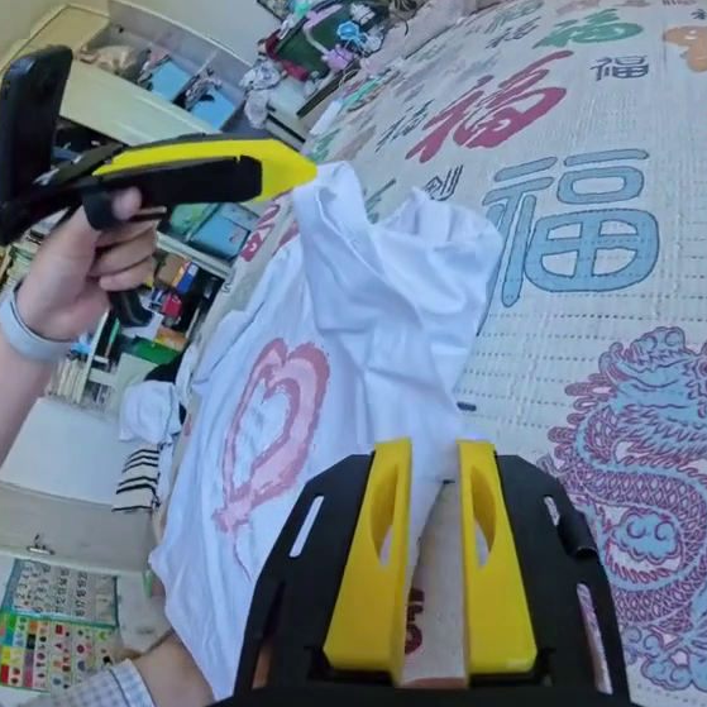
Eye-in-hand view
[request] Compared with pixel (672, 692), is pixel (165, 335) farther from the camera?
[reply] yes
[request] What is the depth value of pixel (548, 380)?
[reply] 0.186 metres
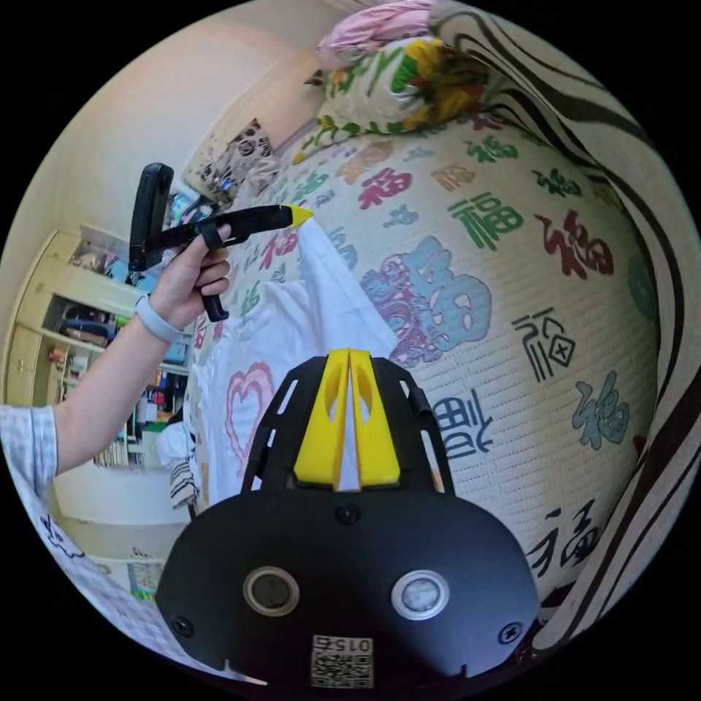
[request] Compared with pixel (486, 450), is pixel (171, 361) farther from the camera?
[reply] yes
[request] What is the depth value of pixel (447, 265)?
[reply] 0.257 metres
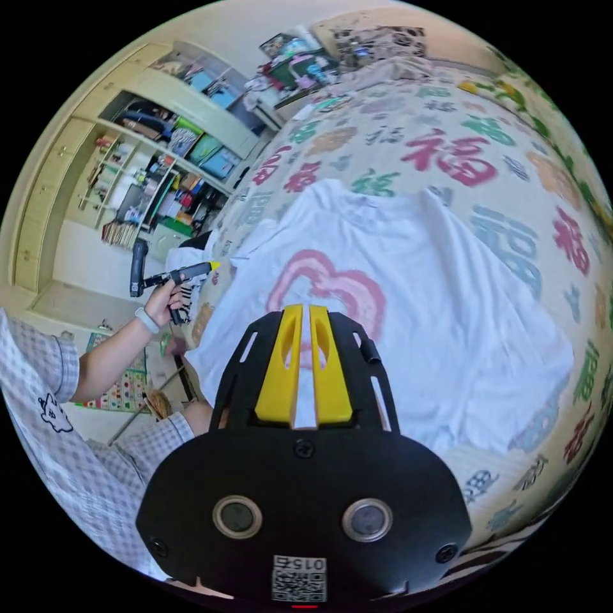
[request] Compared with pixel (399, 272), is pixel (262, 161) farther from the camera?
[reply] yes
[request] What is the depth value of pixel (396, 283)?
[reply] 0.271 metres
